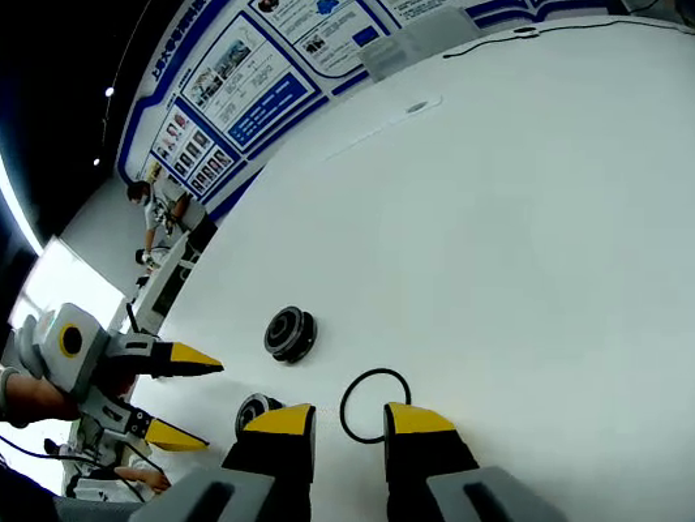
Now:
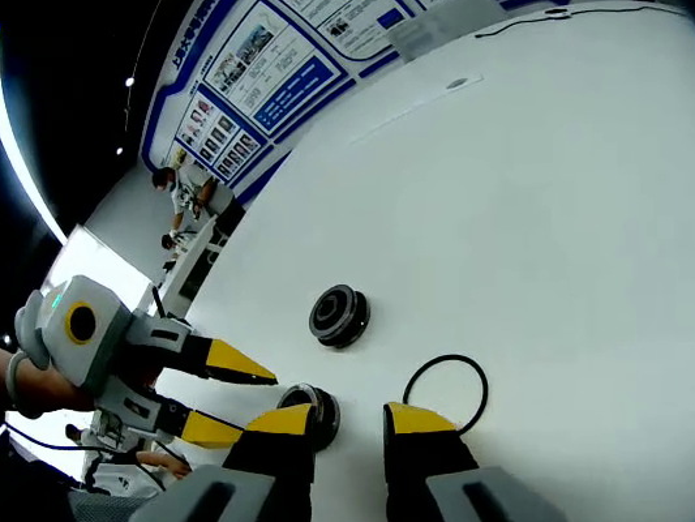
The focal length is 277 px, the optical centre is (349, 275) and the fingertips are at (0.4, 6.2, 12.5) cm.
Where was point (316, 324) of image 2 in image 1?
[269, 341]
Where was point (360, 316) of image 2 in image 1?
[307, 334]
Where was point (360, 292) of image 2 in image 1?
[308, 313]
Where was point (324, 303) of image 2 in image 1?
[276, 323]
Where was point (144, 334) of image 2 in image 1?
[119, 348]
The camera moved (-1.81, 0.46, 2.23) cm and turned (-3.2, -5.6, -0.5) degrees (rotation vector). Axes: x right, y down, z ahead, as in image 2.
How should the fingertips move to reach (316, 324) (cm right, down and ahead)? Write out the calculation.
In image 1: (269, 341)
Lens distortion: too large to triangulate
Depth ≈ 18.7 cm
Right of the camera = (x - centre x) × depth / focal length = (316 - 349) × 18.7 / 277 = -2.2 cm
Down from the camera = (y - centre y) × depth / focal length = (324 - 275) × 18.7 / 277 = 3.3 cm
From the fingertips = (right, down, depth) - fingertips = (-2.2, 3.3, 18.7) - (0.4, 6.2, 12.5) = (-2.6, -2.9, 6.2) cm
Would closing now pinch that exact spot? no
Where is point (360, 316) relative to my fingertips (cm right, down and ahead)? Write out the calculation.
In image 1: (307, 334)
Lens distortion: small
With the camera's turn undone = (307, 334) rotated by (3.2, 5.6, 0.5) degrees = (334, 317)
Parallax in x = 334 - 360 = -26 px
Pixels from centre = 334 - 349 = -15 px
Depth = (focal length × move right - pixels from centre × move ahead) / parallax = (277 × (-1.81) - (-15) × 2.23) / (-26) = (-501.37 - (-33.45)) / (-26) = -467.92 / (-26) = 18.0 cm
Right of the camera = (x - centre x) × depth / focal length = (360 - 349) × 18.0 / 277 = 0.7 cm
Down from the camera = (y - centre y) × depth / focal length = (316 - 275) × 18.0 / 277 = 2.7 cm
From the fingertips = (right, down, depth) - fingertips = (0.7, 2.7, 18.0) - (0.4, 6.2, 12.5) = (0.3, -3.5, 5.5) cm
Would closing now pinch that exact spot? no
